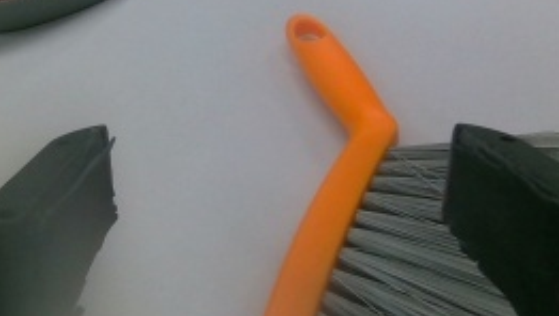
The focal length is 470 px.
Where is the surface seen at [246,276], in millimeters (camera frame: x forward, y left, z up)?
(170, 12, -42)

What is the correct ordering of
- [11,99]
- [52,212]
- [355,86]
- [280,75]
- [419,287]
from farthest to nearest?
[11,99], [280,75], [355,86], [419,287], [52,212]

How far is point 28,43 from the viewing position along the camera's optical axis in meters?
0.319

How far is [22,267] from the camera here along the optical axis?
0.063 m

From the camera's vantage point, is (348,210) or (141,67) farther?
(141,67)

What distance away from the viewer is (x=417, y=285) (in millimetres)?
144

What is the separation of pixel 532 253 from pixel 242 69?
20.0 centimetres

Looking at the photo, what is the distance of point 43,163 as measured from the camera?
78 mm

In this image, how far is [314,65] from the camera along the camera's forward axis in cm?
22.9

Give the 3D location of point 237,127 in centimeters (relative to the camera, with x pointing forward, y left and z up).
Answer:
(22.5, 2.1, 1.5)

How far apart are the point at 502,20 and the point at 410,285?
6.92 inches

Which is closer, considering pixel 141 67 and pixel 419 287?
pixel 419 287

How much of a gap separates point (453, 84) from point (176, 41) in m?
0.166

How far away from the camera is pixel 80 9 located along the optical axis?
34.4cm

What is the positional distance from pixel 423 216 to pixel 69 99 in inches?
8.12

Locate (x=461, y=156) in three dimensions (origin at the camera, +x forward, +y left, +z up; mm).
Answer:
(92, -34, 0)

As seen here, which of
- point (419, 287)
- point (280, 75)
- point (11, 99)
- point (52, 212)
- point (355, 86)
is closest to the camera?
point (52, 212)

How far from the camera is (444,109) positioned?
214 mm

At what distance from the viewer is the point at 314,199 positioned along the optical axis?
16.6 cm

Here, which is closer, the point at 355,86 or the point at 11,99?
the point at 355,86

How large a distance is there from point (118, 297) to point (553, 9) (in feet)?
0.844

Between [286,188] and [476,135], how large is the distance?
0.360ft

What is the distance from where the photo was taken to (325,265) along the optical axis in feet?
0.484
